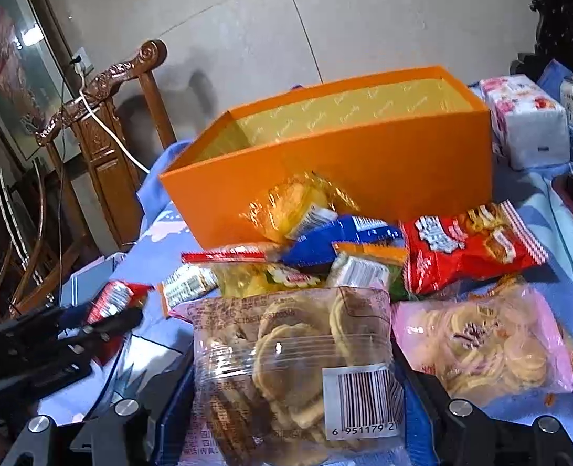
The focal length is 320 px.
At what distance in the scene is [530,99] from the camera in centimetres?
29.1

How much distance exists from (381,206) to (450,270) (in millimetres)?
100

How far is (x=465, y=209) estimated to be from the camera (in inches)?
10.98

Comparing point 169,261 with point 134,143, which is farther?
point 134,143

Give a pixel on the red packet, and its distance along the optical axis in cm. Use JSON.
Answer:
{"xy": [113, 300], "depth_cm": 22.3}

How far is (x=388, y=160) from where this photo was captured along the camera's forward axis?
0.27m

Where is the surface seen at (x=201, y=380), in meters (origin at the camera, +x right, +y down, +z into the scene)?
(-0.027, 0.045, 0.091)

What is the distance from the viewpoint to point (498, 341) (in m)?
0.14

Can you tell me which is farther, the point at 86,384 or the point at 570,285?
the point at 86,384

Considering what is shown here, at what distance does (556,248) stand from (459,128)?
0.465ft

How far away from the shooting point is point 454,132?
0.24 meters

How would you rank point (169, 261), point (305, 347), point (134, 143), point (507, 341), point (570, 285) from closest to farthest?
point (305, 347)
point (507, 341)
point (570, 285)
point (169, 261)
point (134, 143)

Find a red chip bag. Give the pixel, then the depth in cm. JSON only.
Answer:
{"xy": [467, 245], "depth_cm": 22.6}

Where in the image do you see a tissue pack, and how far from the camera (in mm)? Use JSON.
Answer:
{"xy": [530, 124], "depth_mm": 285}

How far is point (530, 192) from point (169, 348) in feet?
1.36

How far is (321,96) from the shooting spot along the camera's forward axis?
1.484 ft

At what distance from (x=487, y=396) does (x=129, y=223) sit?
0.92m

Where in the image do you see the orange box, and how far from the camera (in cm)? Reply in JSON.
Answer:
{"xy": [347, 166], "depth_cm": 28.1}

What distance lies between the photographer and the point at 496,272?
0.695 feet

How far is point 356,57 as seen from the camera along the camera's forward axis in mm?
574

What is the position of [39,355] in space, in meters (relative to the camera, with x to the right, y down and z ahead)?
(-0.157, 0.072, 0.148)
